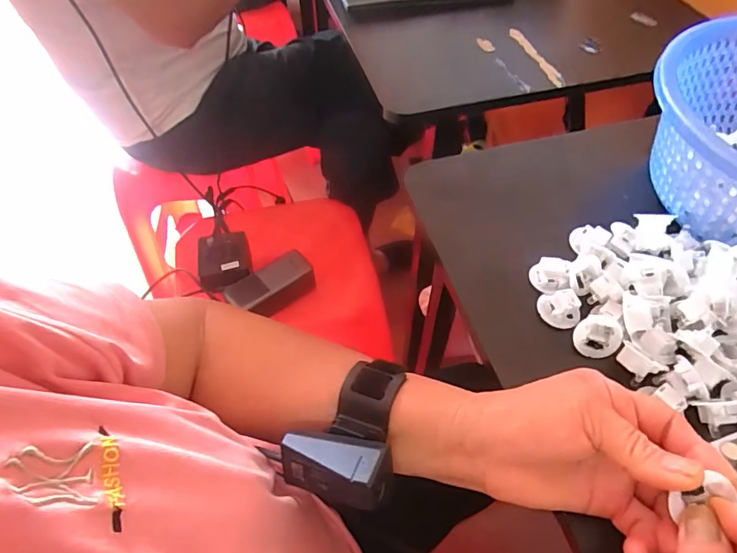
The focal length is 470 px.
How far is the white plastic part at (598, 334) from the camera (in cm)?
34.7
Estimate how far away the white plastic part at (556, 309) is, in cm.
36.7
